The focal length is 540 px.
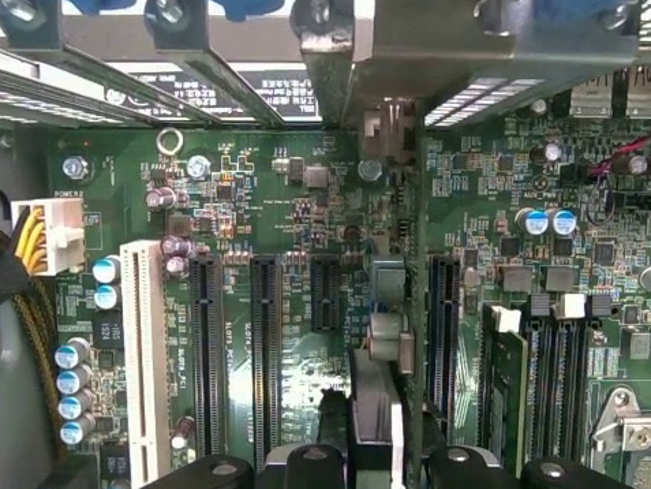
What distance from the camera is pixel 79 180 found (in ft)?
0.61

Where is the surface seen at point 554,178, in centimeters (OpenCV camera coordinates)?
(7.9, -2.3, 18.2)

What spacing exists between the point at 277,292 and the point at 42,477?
0.11m

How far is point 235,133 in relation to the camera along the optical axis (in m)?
0.18

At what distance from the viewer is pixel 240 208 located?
18.6 centimetres

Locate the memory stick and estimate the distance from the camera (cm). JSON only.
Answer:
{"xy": [505, 383], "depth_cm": 17.0}

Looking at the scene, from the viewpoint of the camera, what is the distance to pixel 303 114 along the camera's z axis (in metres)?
0.18

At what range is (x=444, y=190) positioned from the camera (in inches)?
7.22

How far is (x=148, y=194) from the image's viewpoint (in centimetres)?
17.7

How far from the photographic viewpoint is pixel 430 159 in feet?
0.60

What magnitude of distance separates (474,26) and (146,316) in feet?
0.47

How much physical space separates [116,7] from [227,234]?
0.388 ft

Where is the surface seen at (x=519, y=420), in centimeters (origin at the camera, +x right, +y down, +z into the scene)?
(6.0, 5.4, 16.3)

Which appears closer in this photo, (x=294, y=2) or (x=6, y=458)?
(x=294, y=2)

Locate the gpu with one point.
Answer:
(377, 422)

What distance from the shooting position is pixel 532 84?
9.2cm

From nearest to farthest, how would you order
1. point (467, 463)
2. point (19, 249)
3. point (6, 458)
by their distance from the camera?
point (467, 463) < point (19, 249) < point (6, 458)

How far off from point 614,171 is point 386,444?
12.7 centimetres

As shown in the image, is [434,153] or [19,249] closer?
[19,249]
